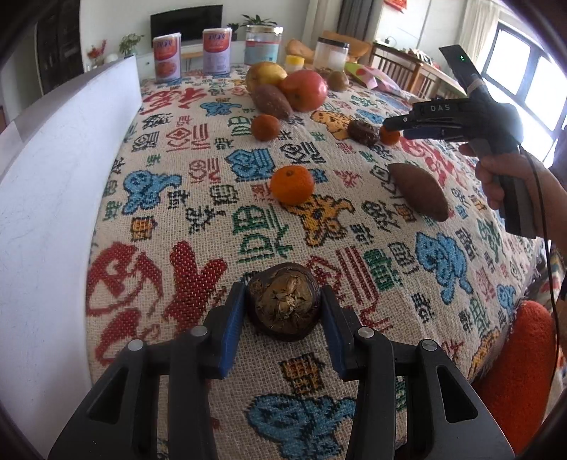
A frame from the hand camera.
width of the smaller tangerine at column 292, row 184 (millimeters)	33
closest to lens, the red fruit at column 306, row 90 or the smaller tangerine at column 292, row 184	smaller tangerine
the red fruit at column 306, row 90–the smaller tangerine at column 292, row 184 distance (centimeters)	18.1
